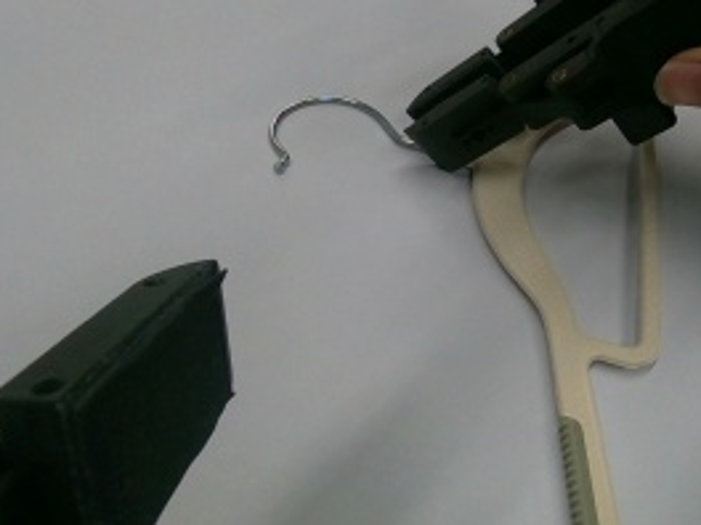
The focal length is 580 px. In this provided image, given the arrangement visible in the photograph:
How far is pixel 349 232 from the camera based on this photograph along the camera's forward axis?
0.656ft

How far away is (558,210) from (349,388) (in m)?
0.108

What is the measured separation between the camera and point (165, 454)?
78 millimetres

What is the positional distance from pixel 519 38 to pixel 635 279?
0.098m

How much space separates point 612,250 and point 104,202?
176 mm

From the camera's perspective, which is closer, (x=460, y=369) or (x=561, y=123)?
(x=460, y=369)

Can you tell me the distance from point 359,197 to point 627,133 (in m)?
0.097

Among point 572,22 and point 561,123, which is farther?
point 561,123

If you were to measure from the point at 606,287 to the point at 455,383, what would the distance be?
6.7 cm

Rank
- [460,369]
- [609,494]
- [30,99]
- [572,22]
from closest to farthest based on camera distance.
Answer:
[609,494] < [460,369] < [572,22] < [30,99]

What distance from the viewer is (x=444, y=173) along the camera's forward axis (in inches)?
8.71

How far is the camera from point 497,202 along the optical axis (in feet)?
0.675

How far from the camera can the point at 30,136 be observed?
0.222 metres

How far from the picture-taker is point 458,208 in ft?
0.689

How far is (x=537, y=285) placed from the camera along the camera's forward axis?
0.601 feet

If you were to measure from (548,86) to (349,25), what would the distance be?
14.1cm

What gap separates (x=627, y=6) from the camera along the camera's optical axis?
159 millimetres

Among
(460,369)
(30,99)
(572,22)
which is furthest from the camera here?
(30,99)

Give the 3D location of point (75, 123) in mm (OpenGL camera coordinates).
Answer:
(-101, 52, -228)

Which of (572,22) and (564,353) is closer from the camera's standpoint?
(564,353)

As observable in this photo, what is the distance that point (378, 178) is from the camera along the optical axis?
0.218m

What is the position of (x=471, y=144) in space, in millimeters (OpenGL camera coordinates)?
(45, 44, -208)

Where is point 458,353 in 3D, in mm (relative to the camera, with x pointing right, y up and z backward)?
(33, -28, -171)
